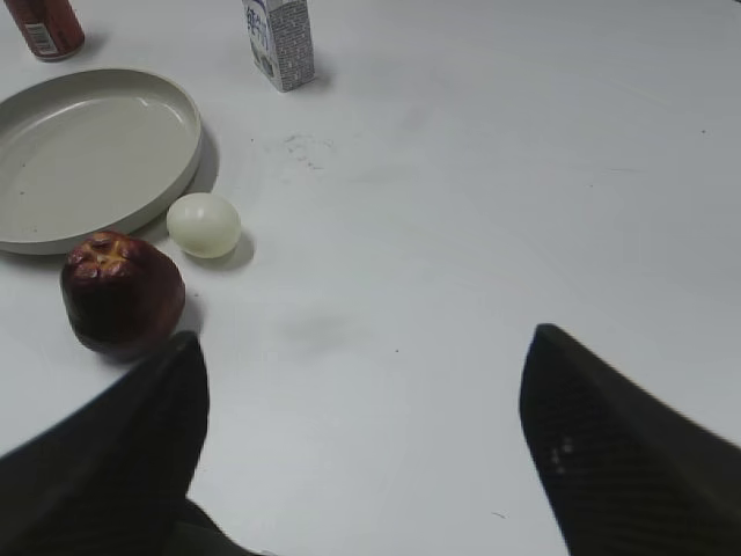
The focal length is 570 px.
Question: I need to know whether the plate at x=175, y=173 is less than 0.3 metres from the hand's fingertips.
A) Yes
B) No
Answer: B

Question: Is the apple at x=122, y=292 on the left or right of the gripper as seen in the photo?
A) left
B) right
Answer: A

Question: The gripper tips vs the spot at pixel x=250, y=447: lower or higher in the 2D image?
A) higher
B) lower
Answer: A

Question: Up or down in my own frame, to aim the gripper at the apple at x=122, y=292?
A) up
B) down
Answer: B

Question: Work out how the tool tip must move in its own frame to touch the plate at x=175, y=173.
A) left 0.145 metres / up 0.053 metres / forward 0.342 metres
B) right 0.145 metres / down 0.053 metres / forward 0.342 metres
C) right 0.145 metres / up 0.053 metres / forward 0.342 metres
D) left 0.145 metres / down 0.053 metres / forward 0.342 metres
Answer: D

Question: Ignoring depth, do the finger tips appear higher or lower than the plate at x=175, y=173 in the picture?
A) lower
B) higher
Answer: A

